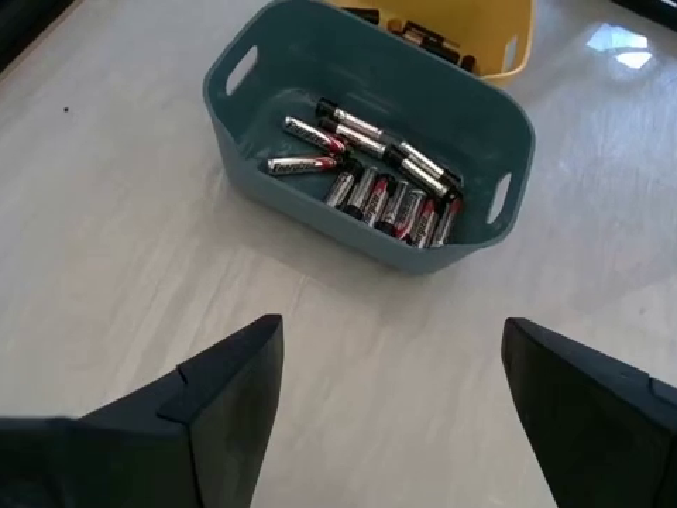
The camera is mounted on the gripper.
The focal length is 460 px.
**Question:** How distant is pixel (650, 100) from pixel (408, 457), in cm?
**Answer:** 35.6 cm

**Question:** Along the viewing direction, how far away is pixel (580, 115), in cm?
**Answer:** 34.6 cm

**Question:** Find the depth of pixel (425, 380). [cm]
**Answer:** 22.9 cm

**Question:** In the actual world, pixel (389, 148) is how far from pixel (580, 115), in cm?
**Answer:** 17.7 cm

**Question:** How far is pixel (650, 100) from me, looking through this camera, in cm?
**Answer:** 37.4 cm

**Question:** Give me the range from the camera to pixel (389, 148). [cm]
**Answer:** 27.0 cm

